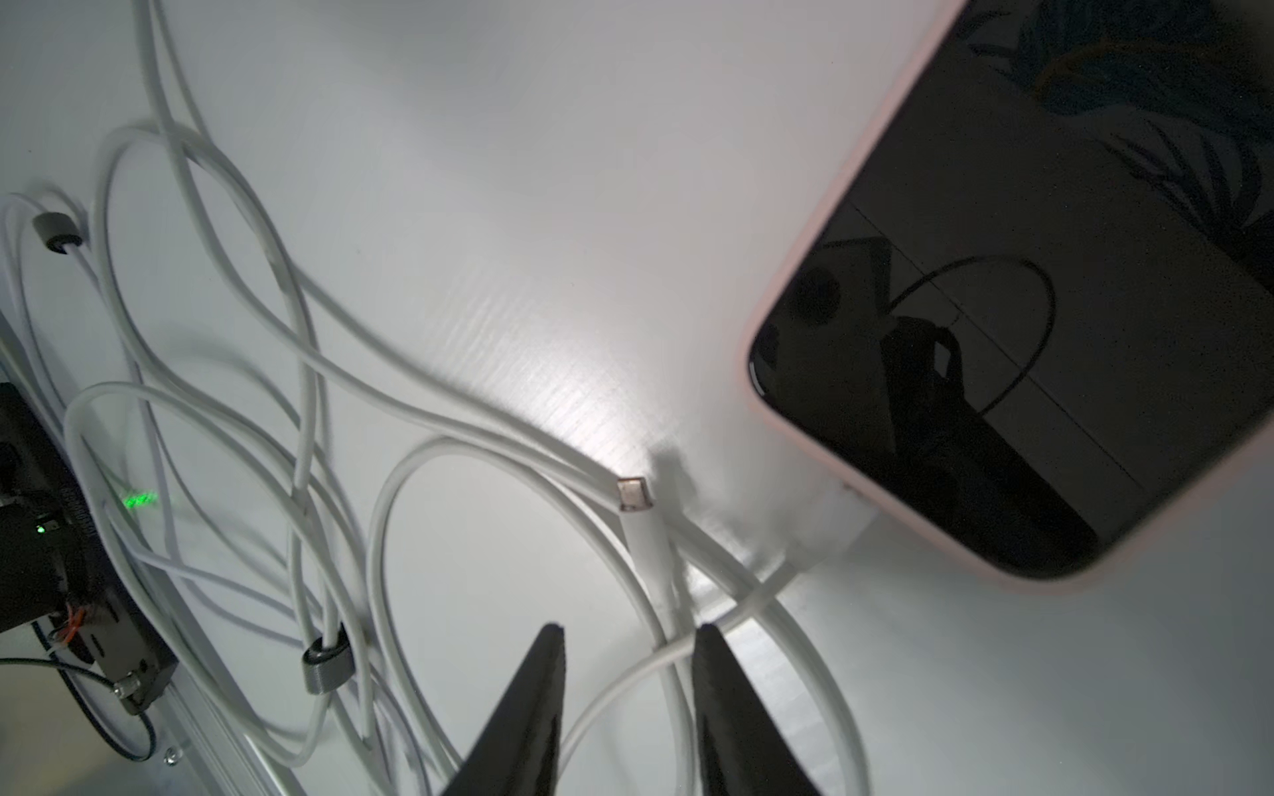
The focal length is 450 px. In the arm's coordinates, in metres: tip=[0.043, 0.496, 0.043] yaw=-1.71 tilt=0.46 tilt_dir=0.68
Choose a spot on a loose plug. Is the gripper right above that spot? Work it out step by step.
Loose plug: at (632, 495)
Where the gripper would land: (663, 579)
Offset right in the picture ≈ -0.009 m
Offset up in the picture ≈ 0.021 m
Picture right, in the arm's axes = (cos(yaw), sin(yaw)) = (cos(-1.71), sin(-1.71)) = (-0.139, -0.990)
Picture up, in the arm's axes = (-sin(yaw), cos(yaw)) = (0.990, -0.139)
Move = offset right × picture right + offset up × picture up = -0.009 × (-0.139, -0.990) + 0.021 × (0.990, -0.139) = (0.022, 0.006) m
New position = tip + move = (0.043, 0.496) + (0.022, 0.006) = (0.065, 0.502) m
Distance to move = √(0.022² + 0.006²) = 0.023 m
Lined up (within 0.02 m)? 0.023 ≥ 0.02, so no
